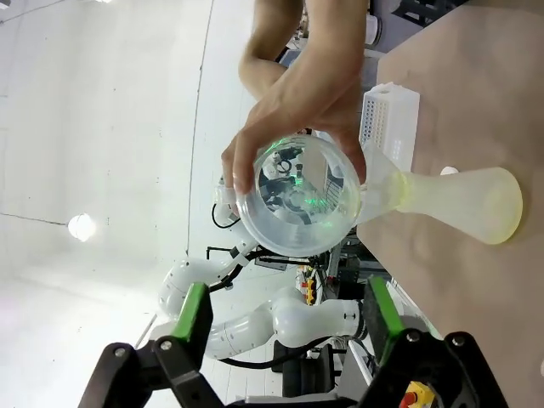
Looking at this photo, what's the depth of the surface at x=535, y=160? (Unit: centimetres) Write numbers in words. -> Twenty-eight centimetres.
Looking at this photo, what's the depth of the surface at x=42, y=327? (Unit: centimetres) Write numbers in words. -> Two hundred sixty-four centimetres.
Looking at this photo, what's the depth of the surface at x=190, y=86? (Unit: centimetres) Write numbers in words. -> Three hundred seventy-six centimetres.
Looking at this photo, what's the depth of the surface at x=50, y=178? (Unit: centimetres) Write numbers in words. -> Three hundred seventy-six centimetres.
